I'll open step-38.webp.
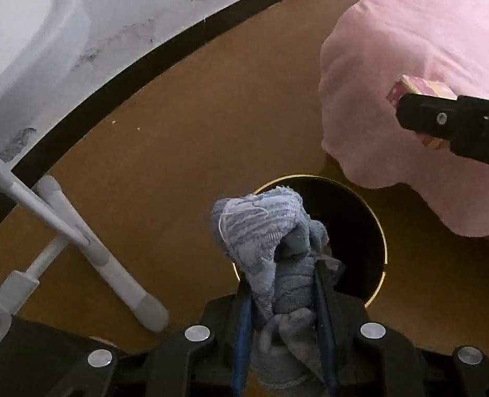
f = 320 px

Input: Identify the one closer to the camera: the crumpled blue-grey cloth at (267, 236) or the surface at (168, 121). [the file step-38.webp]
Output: The crumpled blue-grey cloth at (267, 236) is closer.
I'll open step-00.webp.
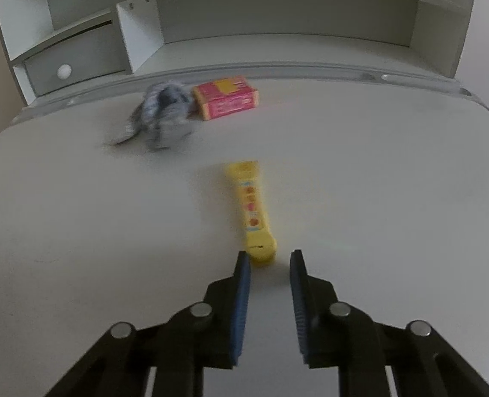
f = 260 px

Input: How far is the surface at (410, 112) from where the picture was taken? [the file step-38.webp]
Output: Roughly 14.1 cm from the viewpoint.
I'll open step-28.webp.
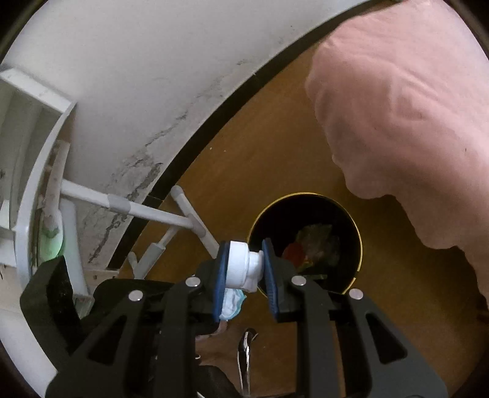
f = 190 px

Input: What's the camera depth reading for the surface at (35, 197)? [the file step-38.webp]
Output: Maybe 45.8 cm.
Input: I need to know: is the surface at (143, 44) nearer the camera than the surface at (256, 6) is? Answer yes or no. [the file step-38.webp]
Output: Yes.
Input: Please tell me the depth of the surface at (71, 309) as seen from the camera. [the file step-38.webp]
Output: That's 64.8 cm.
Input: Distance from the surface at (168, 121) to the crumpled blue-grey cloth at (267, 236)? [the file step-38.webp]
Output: My estimate is 81.1 cm.
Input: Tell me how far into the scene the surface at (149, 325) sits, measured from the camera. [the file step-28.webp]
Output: Estimated at 5.7 cm.
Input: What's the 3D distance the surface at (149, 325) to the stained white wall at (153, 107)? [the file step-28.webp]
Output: Around 75.3 cm.
